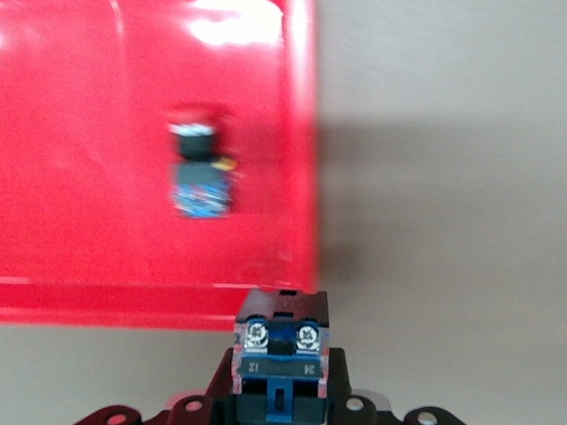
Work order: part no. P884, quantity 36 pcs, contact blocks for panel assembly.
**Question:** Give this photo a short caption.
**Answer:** Gripper holding a small electrical part

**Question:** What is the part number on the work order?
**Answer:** The part number is P884.

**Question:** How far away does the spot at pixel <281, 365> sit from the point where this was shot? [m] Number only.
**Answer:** 0.131

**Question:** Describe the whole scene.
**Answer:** A dark gripper at the bottom edge holds a small black and blue part with two metal screws. Above it, a shiny tray on a plain grey surface contains another small part, which looks blurry.

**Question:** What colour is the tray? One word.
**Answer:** Red

